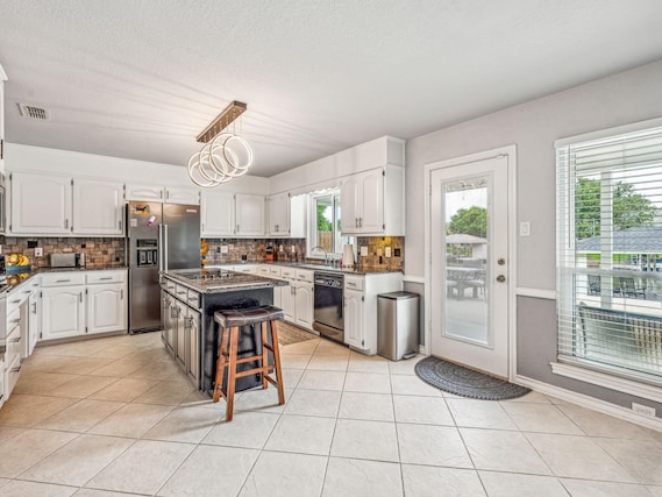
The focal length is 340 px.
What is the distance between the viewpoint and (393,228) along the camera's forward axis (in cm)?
387

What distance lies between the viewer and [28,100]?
282cm

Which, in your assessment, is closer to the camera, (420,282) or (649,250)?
(649,250)

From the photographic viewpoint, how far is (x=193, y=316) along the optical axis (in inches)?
109

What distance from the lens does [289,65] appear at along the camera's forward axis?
7.56 feet

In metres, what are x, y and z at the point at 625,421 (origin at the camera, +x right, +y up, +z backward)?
(2.02, -1.19, -2.35)

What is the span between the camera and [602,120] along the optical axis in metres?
2.49

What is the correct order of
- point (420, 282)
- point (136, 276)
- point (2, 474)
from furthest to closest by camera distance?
1. point (136, 276)
2. point (420, 282)
3. point (2, 474)

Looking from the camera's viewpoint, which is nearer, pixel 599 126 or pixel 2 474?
pixel 2 474

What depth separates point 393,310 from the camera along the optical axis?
3.56 m

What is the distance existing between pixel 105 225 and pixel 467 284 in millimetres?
4588

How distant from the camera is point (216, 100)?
2.84 meters

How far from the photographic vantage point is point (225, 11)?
176 centimetres

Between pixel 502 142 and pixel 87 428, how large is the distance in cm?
389

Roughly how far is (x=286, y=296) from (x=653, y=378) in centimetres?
389

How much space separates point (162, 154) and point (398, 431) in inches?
167

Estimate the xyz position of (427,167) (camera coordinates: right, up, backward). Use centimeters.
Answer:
(104, 88, -369)

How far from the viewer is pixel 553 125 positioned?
2744 mm

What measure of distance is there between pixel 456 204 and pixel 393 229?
0.73 meters

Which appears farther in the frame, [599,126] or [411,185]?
[411,185]

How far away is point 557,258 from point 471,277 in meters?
0.77

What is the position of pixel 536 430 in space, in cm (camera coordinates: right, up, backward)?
(136, -120, -226)

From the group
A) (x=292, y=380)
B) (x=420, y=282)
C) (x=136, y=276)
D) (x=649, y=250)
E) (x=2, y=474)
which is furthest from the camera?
(x=136, y=276)
